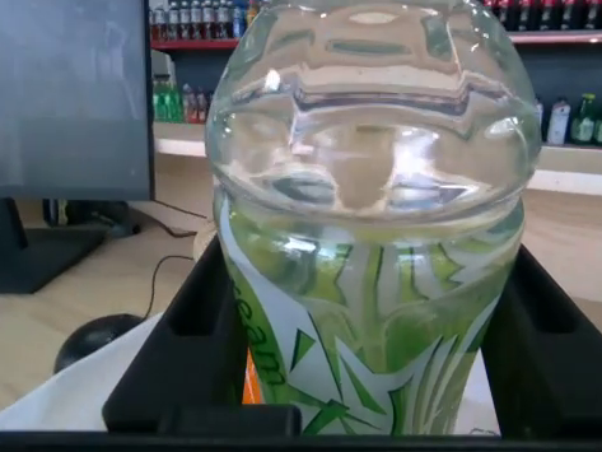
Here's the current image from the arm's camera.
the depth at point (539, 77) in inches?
67.7

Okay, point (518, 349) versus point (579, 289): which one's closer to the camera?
point (518, 349)

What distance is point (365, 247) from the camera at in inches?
2.8

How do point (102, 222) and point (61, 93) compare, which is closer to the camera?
point (61, 93)

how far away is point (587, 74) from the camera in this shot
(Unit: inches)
64.3

